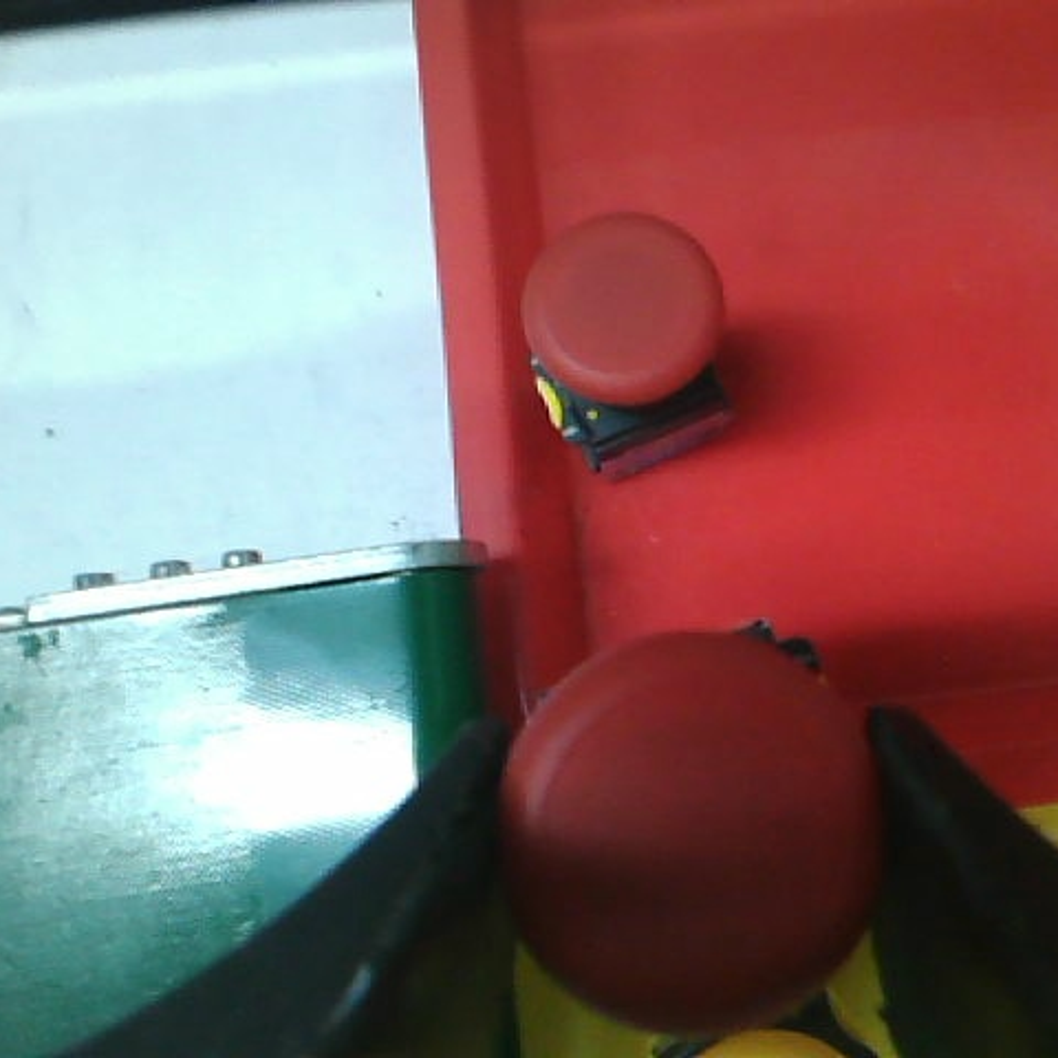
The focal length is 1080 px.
Would a gripper entering from the right border of the photo reach the red tray seen at 1052,254 sooner than one entering from the left border?
=> yes
Assuming grippers parked at each side edge of the image and the closer one picks things up, will the right gripper pick up the red tray seen at 1052,254?
=> yes
